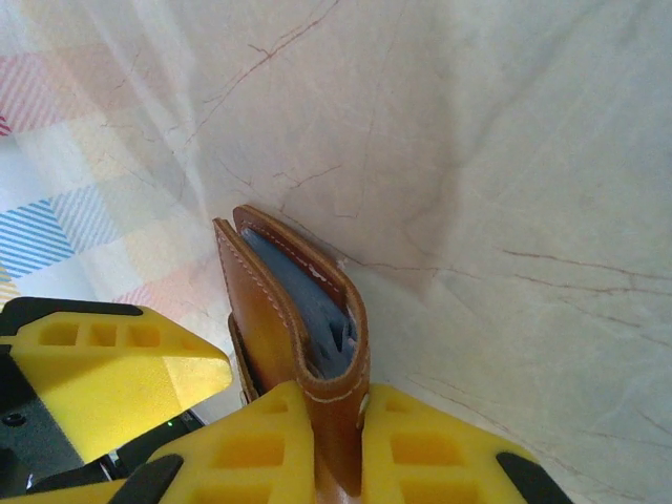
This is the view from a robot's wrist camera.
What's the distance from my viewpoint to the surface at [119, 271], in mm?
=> 341 mm
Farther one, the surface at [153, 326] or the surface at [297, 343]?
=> The surface at [153, 326]
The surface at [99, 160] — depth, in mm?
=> 236 mm
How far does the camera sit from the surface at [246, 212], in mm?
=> 122 mm
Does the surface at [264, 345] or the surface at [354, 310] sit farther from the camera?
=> The surface at [264, 345]
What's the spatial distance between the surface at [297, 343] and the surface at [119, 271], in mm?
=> 315 mm
